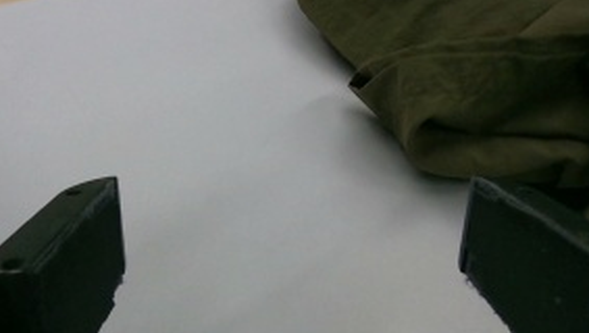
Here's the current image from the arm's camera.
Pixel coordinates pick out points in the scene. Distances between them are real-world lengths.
The distance from the point at (x=207, y=290) to the point at (x=419, y=250) is 107 mm.
With the point at (x=371, y=271) set to zero depth, the point at (x=383, y=159) sits at 54 mm.
The photo places the point at (x=419, y=250) at a depth of 231 mm.
Of the two, the point at (x=207, y=290) and the point at (x=440, y=32), the one nearest the camera is the point at (x=207, y=290).
The point at (x=477, y=234) is at a depth of 96 mm.
From where the picture was taken, the point at (x=513, y=248) is about 86 mm away.
The real-world distance between the point at (x=371, y=271) and the point at (x=513, y=248) is approximately 138 mm.
The estimated distance from the point at (x=477, y=234) to the point at (x=440, y=32) is 225 mm.
